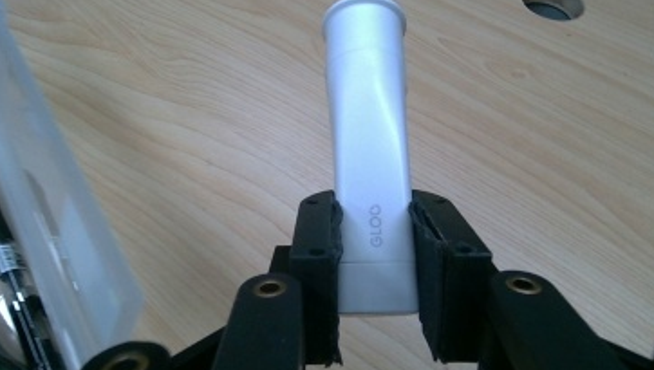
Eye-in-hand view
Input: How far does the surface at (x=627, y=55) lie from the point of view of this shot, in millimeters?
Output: ~282mm
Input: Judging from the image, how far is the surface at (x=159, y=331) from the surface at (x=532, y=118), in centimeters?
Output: ~24.7cm
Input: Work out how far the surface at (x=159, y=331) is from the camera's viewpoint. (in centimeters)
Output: ~18.2cm
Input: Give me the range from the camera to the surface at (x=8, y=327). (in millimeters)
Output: ~183mm
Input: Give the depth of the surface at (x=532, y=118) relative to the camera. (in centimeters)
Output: ~25.0cm
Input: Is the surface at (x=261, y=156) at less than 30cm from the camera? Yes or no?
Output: yes
